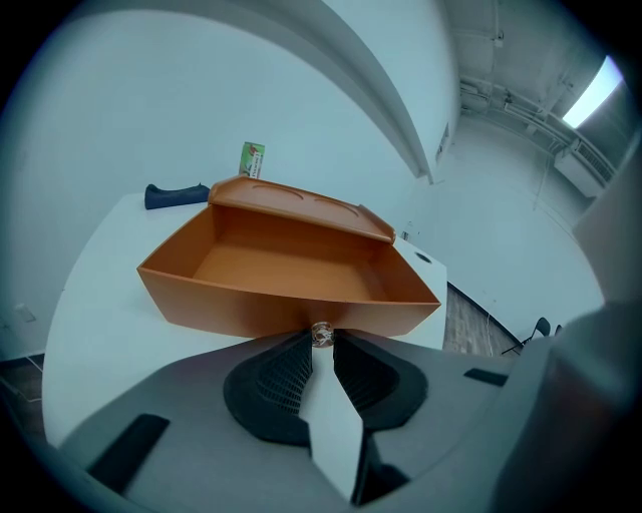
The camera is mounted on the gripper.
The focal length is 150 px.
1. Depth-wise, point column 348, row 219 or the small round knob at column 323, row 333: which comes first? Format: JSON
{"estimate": "small round knob at column 323, row 333"}
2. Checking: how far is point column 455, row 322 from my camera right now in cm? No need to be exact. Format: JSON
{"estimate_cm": 131}
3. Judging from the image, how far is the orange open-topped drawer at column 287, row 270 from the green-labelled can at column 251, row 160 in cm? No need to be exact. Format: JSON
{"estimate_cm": 33}
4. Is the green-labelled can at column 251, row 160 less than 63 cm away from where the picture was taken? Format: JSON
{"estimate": true}
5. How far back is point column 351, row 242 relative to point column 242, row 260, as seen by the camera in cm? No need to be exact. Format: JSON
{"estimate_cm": 7}
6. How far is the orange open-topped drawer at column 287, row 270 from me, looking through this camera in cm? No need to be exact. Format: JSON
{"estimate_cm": 17}
